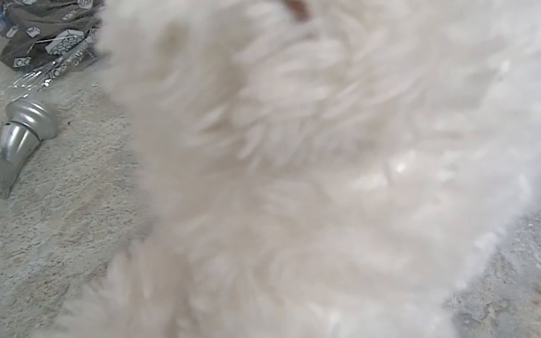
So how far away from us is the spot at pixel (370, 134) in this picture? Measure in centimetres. approximately 6.1 centimetres
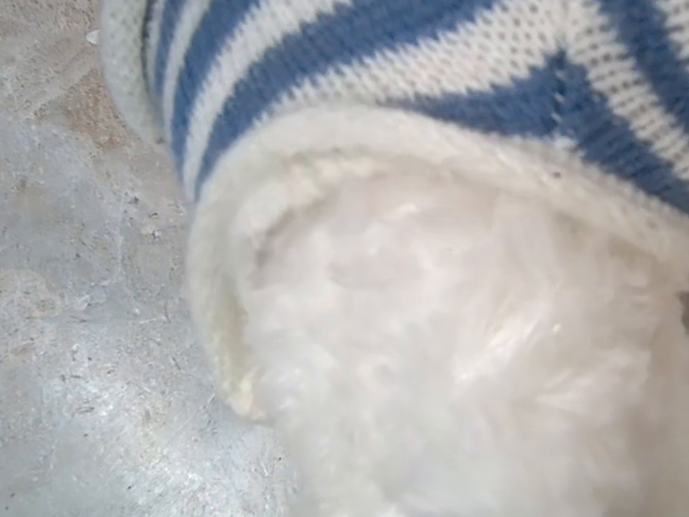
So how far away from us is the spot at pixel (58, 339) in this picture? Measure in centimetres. approximately 24.0 centimetres
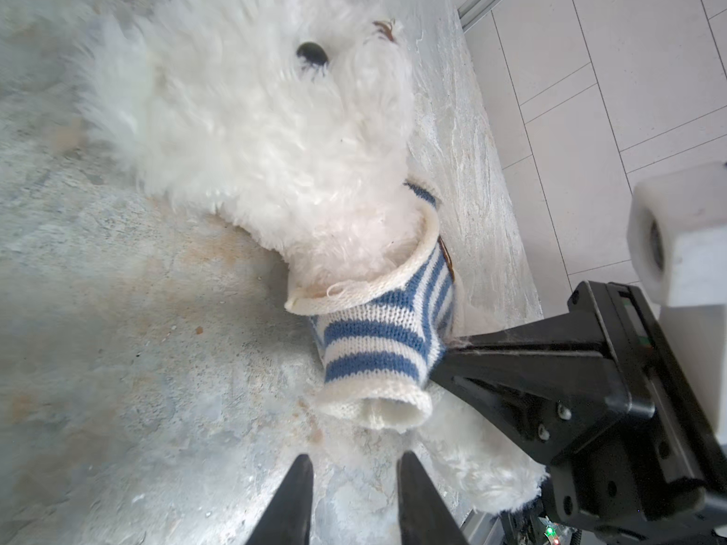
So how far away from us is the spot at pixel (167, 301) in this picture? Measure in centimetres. approximately 15.5 centimetres
